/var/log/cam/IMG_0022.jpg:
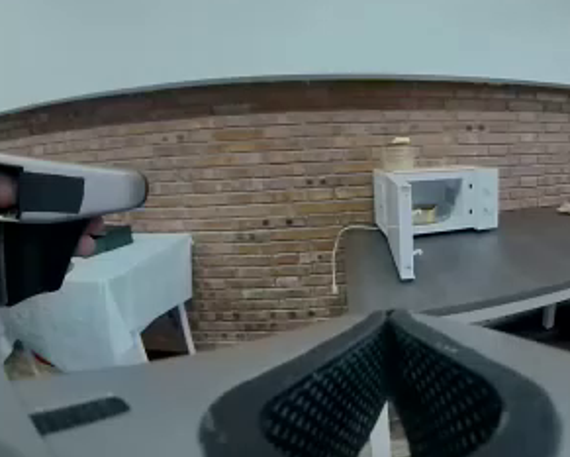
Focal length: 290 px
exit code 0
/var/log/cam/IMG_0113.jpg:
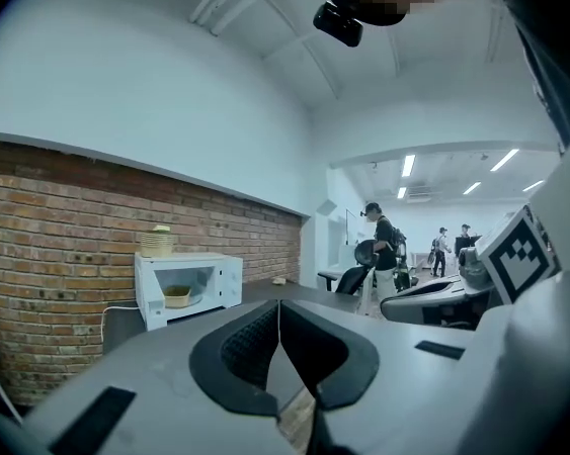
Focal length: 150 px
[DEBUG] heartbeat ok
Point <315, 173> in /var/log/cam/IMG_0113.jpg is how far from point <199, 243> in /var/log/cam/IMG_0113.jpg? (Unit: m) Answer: A string stretched from point <199, 243> in /var/log/cam/IMG_0113.jpg to point <315, 173> in /var/log/cam/IMG_0113.jpg would measure 1.56 m.
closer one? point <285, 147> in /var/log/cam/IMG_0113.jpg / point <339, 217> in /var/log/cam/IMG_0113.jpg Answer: Looking at point <285, 147> in /var/log/cam/IMG_0113.jpg and point <339, 217> in /var/log/cam/IMG_0113.jpg, what sits nearer the lens is point <285, 147> in /var/log/cam/IMG_0113.jpg.
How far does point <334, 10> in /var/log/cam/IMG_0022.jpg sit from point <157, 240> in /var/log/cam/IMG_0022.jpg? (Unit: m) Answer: Going straight from point <157, 240> in /var/log/cam/IMG_0022.jpg to point <334, 10> in /var/log/cam/IMG_0022.jpg covers 1.25 m.
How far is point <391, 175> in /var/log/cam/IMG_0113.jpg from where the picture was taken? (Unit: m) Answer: Measured from the camera, point <391, 175> in /var/log/cam/IMG_0113.jpg is 3.70 m away.
